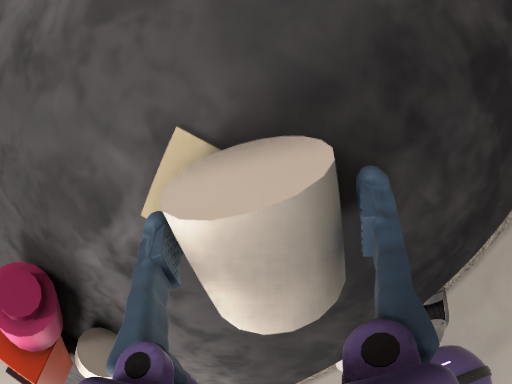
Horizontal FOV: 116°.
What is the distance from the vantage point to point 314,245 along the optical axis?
0.085m

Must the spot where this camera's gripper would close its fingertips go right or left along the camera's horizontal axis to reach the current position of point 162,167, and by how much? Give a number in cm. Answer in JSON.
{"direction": "left", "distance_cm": 6.0}

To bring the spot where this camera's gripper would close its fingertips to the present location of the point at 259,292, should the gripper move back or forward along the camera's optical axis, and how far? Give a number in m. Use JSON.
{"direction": "back", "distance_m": 0.047}

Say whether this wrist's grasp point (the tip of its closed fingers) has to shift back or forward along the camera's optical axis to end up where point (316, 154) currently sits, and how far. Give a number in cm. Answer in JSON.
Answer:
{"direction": "back", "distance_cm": 3.8}

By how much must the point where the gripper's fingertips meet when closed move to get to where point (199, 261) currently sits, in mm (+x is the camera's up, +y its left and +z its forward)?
(-15, 24, -47)

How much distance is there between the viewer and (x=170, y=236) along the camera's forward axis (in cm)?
12.7

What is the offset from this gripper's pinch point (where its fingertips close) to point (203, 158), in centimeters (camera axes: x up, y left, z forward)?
(3.0, 3.4, 0.6)

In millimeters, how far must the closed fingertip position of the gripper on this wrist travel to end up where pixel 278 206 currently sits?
62

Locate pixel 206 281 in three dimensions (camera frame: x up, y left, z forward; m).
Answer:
(-0.037, 0.020, 0.098)

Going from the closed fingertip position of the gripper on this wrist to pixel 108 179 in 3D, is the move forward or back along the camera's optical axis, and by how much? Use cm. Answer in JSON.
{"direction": "forward", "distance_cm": 1.8}

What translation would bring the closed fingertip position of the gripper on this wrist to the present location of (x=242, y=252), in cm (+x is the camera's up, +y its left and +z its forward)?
(-0.9, 0.8, -5.6)

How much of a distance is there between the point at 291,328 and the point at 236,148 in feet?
0.308

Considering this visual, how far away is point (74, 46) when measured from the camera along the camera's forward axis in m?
0.111

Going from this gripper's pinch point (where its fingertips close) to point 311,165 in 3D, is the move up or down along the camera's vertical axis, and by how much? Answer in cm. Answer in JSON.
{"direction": "up", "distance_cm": 2.0}

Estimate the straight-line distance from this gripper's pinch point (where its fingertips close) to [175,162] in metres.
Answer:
0.059

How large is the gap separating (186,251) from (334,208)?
59 mm

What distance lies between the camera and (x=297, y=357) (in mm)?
257

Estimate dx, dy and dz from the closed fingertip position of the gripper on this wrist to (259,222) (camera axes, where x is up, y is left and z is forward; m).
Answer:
(0.002, 0.003, -0.062)

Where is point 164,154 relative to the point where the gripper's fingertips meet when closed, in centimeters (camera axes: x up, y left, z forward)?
(3.3, 5.8, 0.6)
